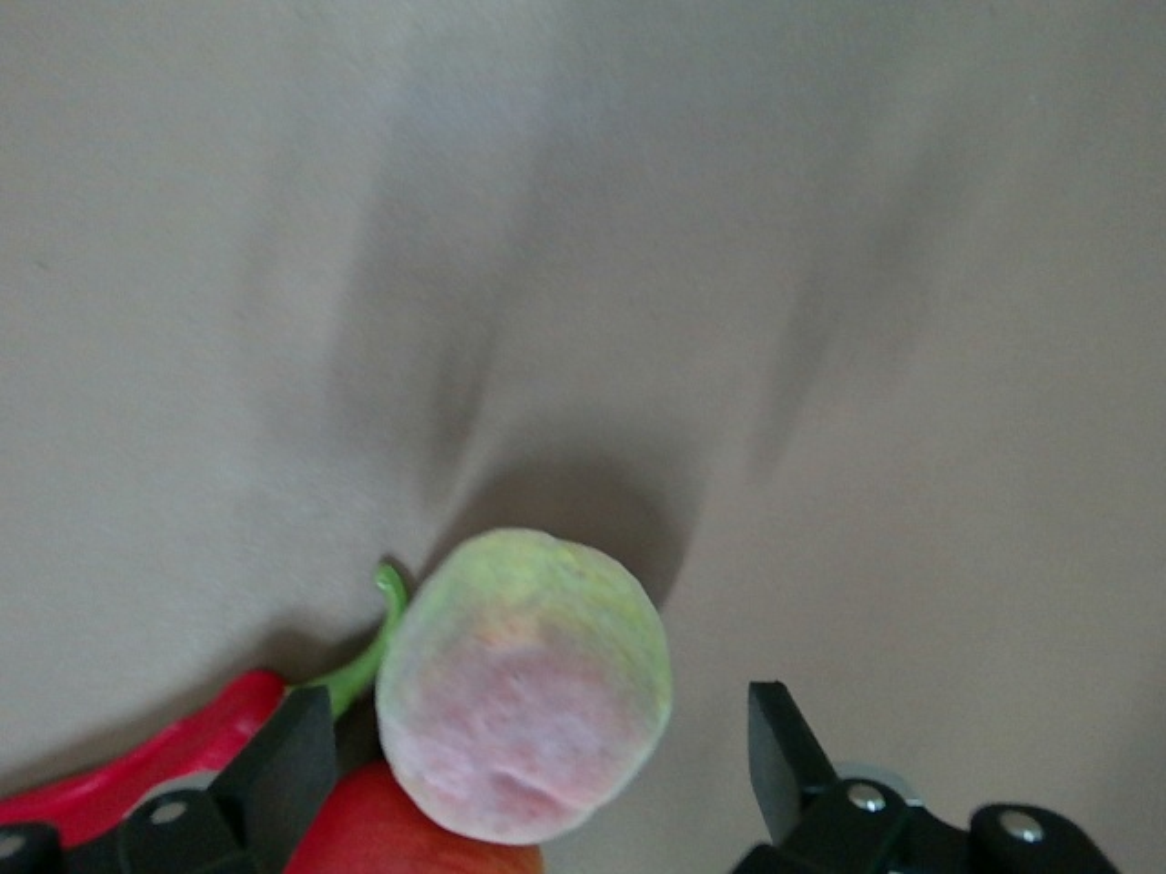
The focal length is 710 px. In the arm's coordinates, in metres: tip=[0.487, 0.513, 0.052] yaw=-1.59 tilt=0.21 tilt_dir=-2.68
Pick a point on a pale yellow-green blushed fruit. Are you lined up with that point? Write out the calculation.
Pale yellow-green blushed fruit: at (525, 683)
Spot straight below the gripper: (541, 696)
Gap right in the picture ≈ -0.003 m
Gap up in the picture ≈ 0.008 m
Picture right, in the arm's axes = (cos(yaw), sin(yaw)) = (cos(-1.59), sin(-1.59)) = (-0.019, -1.000)
Picture up, in the arm's axes = (-sin(yaw), cos(yaw)) = (1.000, -0.019)
Move = gap right × picture right + gap up × picture up = -0.003 × (-0.019, -1.000) + 0.008 × (1.000, -0.019) = (0.008, 0.003) m
Goal = tip + move = (0.487, 0.513) + (0.008, 0.003) = (0.495, 0.516) m
Distance to move = √(0.008² + 0.003²) = 0.009 m
Lined up (within 0.02 m)? 0.009 < 0.02, so yes
